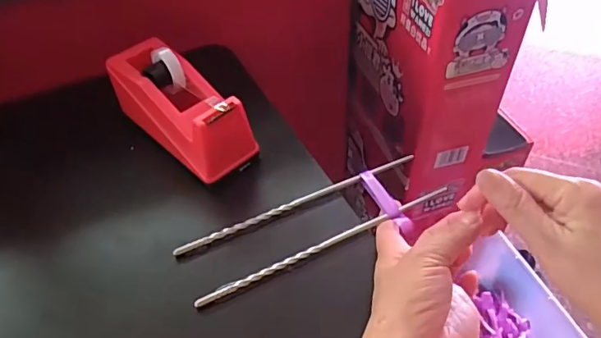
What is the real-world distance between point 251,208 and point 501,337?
0.495 metres

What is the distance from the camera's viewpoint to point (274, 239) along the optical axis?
1.421ft

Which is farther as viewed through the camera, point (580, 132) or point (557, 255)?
point (580, 132)

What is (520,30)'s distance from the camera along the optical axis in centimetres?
50.5

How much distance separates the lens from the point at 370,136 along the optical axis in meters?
0.762

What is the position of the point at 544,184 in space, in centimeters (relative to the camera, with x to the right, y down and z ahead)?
(14.9, 1.0, 29.1)

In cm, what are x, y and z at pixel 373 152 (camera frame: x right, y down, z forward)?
(11.7, -2.7, 76.0)

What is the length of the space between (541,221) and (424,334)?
96 millimetres

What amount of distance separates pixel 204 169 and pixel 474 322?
24.3 centimetres

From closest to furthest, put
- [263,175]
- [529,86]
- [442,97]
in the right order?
[263,175] → [442,97] → [529,86]

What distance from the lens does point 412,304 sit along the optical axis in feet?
0.886

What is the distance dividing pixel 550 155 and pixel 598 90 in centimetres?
55.4

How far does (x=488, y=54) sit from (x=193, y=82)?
0.311 metres

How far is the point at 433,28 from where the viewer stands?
0.485m

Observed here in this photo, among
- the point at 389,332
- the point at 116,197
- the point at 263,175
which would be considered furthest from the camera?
the point at 116,197

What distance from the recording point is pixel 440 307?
0.280m

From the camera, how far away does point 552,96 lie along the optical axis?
1818 millimetres

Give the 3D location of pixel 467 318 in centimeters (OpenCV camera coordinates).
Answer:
(10.7, 9.6, 30.6)

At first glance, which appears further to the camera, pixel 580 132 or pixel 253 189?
pixel 580 132

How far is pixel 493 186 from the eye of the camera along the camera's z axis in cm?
29.8

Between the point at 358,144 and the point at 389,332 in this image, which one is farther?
the point at 358,144

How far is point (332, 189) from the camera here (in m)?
0.413

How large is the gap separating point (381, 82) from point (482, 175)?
0.369 meters
